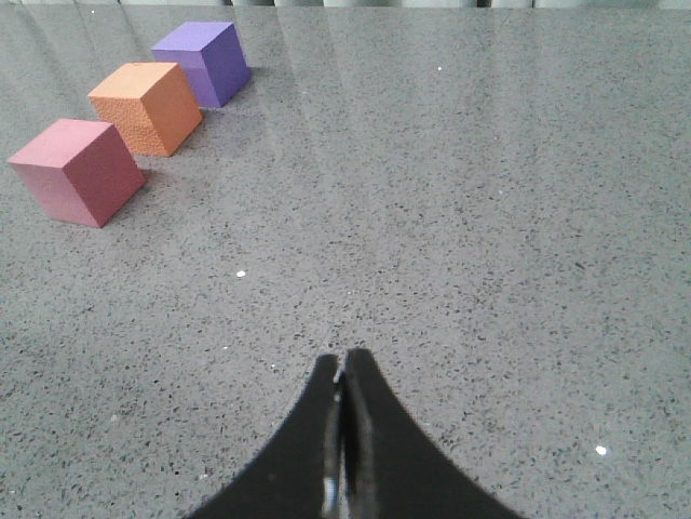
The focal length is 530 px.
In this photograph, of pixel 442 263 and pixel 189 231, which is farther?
pixel 189 231

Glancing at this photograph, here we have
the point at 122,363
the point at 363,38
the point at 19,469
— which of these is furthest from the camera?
the point at 363,38

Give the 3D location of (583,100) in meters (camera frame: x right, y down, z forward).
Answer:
(0.195, -0.119, 0.433)

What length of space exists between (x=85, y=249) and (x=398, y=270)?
0.799 feet

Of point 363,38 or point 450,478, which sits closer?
point 450,478

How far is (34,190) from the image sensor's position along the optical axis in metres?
0.42

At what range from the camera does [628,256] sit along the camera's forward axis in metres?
0.31

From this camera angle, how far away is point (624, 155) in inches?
14.81

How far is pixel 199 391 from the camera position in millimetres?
299

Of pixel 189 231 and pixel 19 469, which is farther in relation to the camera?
pixel 189 231

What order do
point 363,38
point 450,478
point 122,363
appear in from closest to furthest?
point 450,478 → point 122,363 → point 363,38

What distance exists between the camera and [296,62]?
575mm

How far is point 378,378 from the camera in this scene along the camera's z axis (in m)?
0.10

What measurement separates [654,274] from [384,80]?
0.31 meters

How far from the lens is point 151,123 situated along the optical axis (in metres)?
0.46

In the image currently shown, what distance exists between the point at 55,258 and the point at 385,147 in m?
0.27

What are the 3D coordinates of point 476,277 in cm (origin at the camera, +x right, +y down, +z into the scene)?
(8.1, 1.8, 32.2)

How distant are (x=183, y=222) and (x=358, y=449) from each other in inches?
13.98

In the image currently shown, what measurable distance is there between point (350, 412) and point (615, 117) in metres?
0.40

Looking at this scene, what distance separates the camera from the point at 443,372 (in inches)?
11.05

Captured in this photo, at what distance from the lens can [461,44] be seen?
0.54 meters

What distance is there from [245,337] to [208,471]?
0.08 m

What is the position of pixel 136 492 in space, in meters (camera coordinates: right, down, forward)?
(-0.101, 0.121, 0.265)
